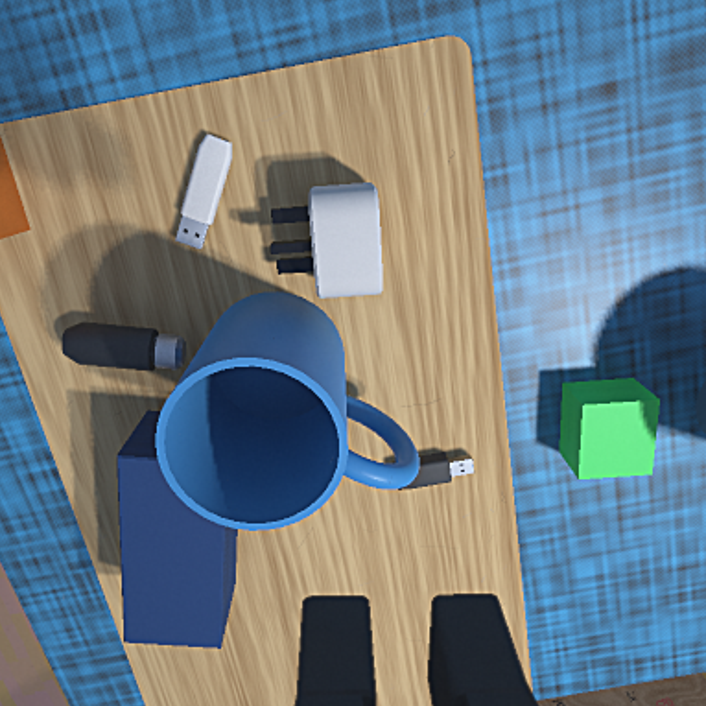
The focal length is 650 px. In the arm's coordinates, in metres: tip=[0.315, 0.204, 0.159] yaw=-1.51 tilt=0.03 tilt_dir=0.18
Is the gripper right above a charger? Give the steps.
Charger: pixel (336, 240)
Where the gripper would land: (357, 309)
Offset right in the picture ≈ -0.010 m
Offset up in the picture ≈ 0.040 m
Picture right, in the arm's axes = (cos(yaw), sin(yaw)) = (cos(-1.51), sin(-1.51)) = (0.061, -0.998)
Picture up, in the arm's axes = (-sin(yaw), cos(yaw)) = (0.998, 0.061)
Move = offset right × picture right + offset up × picture up = -0.010 × (0.061, -0.998) + 0.040 × (0.998, 0.061) = (0.039, 0.012) m
New position = tip + move = (0.315, 0.204) + (0.039, 0.012) = (0.354, 0.216) m
Length of the move = √(0.039² + 0.012²) = 0.041 m
Lined up (within 0.02 m)? 0.041 ≥ 0.02, so no
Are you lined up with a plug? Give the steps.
Plug: pixel (439, 469)
Where the gripper would land: (357, 309)
Offset right in the picture ≈ 0.040 m
Offset up in the picture ≈ -0.080 m
Picture right, in the arm's axes = (cos(yaw), sin(yaw)) = (cos(-1.51), sin(-1.51)) = (0.061, -0.998)
Picture up, in the arm's axes = (-sin(yaw), cos(yaw)) = (0.998, 0.061)
Move = offset right × picture right + offset up × picture up = 0.040 × (0.061, -0.998) + (-0.080) × (0.998, 0.061) = (-0.077, -0.045) m
New position = tip + move = (0.315, 0.204) + (-0.077, -0.045) = (0.238, 0.159) m
Length of the move = √((-0.077)² + (-0.045)²) = 0.089 m
Lined up (within 0.02 m)? 0.089 ≥ 0.02, so no
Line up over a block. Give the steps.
Block: pixel (609, 428)
Where the gripper would land: (357, 309)
Offset right in the picture ≈ 0.115 m
Offset up in the picture ≈ -0.051 m
Picture right, in the arm's axes = (cos(yaw), sin(yaw)) = (cos(-1.51), sin(-1.51)) = (0.061, -0.998)
Picture up, in the arm's axes = (-sin(yaw), cos(yaw)) = (0.998, 0.061)
Move = offset right × picture right + offset up × picture up = 0.115 × (0.061, -0.998) + (-0.051) × (0.998, 0.061) = (-0.044, -0.118) m
New position = tip + move = (0.315, 0.204) + (-0.044, -0.118) = (0.271, 0.086) m
Length of the move = √((-0.044)² + (-0.118)²) = 0.126 m
Lined up before the move (within 0.02 m)? 0.126 ≥ 0.02, so no
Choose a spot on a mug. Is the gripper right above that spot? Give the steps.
Mug: pixel (270, 421)
Where the gripper would land: (357, 309)
Offset right in the picture ≈ -0.044 m
Offset up in the picture ≈ -0.053 m
Picture right, in the arm's axes = (cos(yaw), sin(yaw)) = (cos(-1.51), sin(-1.51)) = (0.061, -0.998)
Picture up, in the arm's axes = (-sin(yaw), cos(yaw)) = (0.998, 0.061)
Move = offset right × picture right + offset up × picture up = -0.044 × (0.061, -0.998) + (-0.053) × (0.998, 0.061) = (-0.056, 0.041) m
New position = tip + move = (0.315, 0.204) + (-0.056, 0.041) = (0.259, 0.245) m
Length of the move = √((-0.056)² + 0.041²) = 0.069 m
Lined up (within 0.02 m)? 0.069 ≥ 0.02, so no
